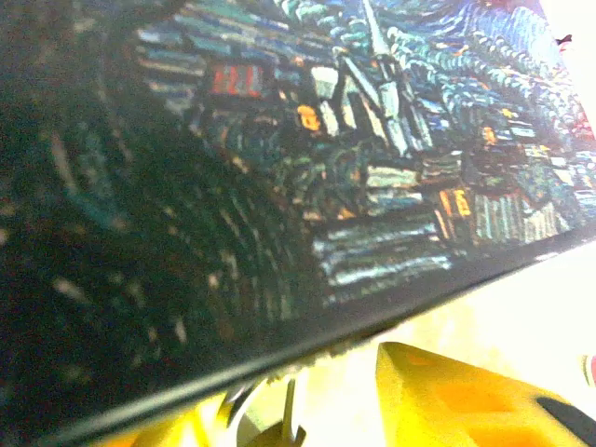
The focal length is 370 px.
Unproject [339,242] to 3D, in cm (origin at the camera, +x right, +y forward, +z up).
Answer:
(0.5, 4.2, -0.2)

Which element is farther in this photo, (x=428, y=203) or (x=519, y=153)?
(x=519, y=153)

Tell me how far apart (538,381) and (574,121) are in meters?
0.183

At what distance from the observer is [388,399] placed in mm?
84

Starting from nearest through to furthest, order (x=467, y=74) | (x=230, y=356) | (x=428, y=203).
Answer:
(x=230, y=356) < (x=428, y=203) < (x=467, y=74)

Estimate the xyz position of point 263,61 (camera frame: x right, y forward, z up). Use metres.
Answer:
(-0.004, 0.043, 0.019)

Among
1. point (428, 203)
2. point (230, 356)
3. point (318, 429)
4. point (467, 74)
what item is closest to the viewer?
point (230, 356)

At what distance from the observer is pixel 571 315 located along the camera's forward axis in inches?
10.69

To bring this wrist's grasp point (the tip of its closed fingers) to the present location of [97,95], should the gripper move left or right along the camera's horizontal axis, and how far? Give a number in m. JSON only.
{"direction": "left", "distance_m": 0.018}

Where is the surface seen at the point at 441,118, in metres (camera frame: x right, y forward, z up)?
(0.025, 0.063, 0.018)

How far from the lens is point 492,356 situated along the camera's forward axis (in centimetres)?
20.0

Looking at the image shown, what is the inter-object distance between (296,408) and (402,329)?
65 mm

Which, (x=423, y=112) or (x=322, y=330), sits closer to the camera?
(x=322, y=330)

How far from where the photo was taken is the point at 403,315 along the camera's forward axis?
4.5 cm

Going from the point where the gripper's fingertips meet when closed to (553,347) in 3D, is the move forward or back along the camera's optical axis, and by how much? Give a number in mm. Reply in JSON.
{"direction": "forward", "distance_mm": 147}

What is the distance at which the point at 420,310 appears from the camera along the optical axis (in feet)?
0.157

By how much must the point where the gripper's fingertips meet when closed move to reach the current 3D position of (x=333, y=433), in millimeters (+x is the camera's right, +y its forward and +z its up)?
(12, 37, -47)

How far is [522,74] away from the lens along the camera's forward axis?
9.2 centimetres

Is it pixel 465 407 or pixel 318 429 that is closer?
pixel 465 407

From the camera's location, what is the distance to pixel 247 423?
11.4cm

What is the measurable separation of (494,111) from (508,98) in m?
0.011

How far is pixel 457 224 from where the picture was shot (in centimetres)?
5.7

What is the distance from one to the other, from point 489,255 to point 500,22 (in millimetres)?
69

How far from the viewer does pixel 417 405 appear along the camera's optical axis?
2.52 inches

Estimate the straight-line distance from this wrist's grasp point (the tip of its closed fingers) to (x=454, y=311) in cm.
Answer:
12.8

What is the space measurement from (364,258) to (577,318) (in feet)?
1.042

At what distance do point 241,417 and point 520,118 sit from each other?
0.113 meters
